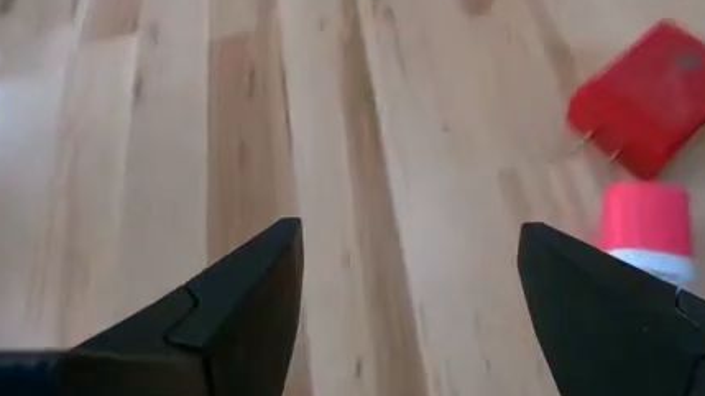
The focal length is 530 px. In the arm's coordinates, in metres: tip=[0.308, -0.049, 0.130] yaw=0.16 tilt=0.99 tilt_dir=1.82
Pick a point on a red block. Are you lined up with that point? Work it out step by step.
Red block: pixel (643, 105)
Going straight down, the gripper lands at: (433, 388)
Error right in the image ≈ 0.093 m
Error up in the image ≈ 0.094 m
Image right, in the arm's axes = (cos(yaw), sin(yaw)) = (cos(0.16), sin(0.16)) = (0.987, 0.159)
Image up, in the arm's axes = (-sin(yaw), cos(yaw)) = (-0.159, 0.987)
Move = error right * image right + error up * image up = 0.093 * (0.987, 0.159) + 0.094 * (-0.159, 0.987) = (0.077, 0.108) m
New position = tip + move = (0.308, -0.049) + (0.077, 0.108) = (0.385, 0.059) m
Length of the move = sqrt(0.077^2 + 0.108^2) = 0.133 m
Lined up (within 0.02 m)? 0.133 >= 0.02, so no
